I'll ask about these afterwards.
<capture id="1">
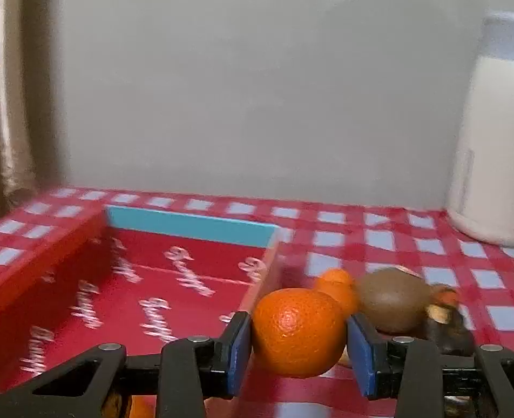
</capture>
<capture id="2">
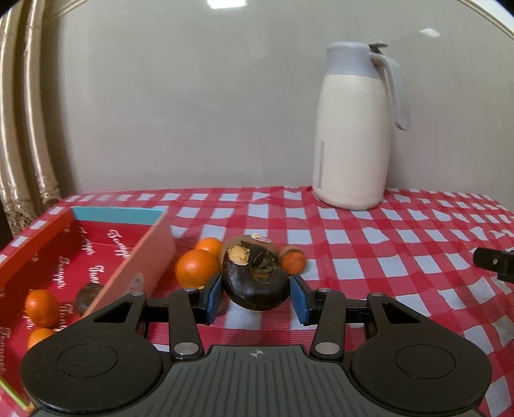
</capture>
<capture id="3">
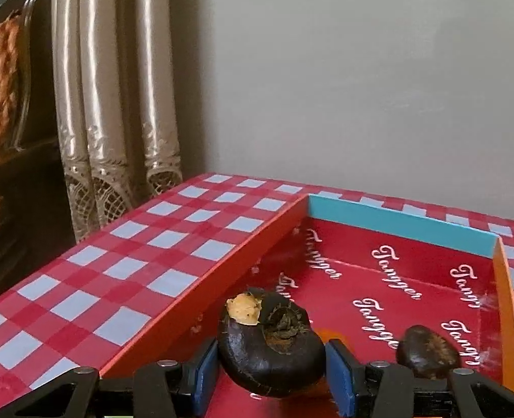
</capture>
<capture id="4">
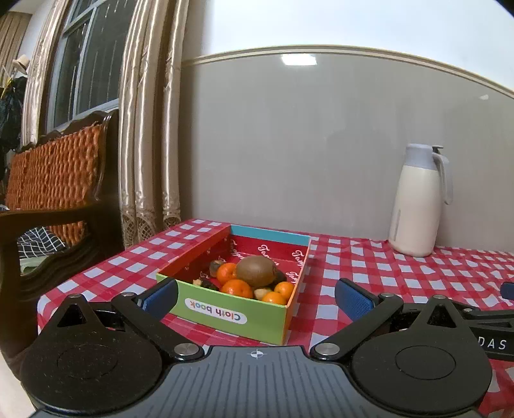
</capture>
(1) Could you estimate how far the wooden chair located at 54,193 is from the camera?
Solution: 78.2 centimeters
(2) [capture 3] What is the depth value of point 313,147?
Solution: 56.7 centimeters
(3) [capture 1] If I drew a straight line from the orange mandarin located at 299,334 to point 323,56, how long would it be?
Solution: 44.9 centimeters
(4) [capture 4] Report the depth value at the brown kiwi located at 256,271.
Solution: 31.3 centimeters
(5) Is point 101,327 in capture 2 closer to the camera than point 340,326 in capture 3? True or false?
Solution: true
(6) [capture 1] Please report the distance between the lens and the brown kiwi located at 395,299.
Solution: 26.6 centimeters
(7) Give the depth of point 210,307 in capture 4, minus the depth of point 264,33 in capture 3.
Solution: -28.3 centimeters
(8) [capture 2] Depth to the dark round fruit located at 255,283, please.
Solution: 13.4 centimeters
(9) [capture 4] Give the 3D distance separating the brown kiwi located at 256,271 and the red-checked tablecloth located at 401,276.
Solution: 29.6 centimeters
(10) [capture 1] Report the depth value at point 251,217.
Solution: 48.0 centimeters
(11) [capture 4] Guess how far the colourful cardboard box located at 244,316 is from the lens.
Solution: 24.3 centimeters
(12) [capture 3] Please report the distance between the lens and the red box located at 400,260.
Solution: 29.8 centimeters
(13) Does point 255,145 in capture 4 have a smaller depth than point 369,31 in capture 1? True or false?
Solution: false
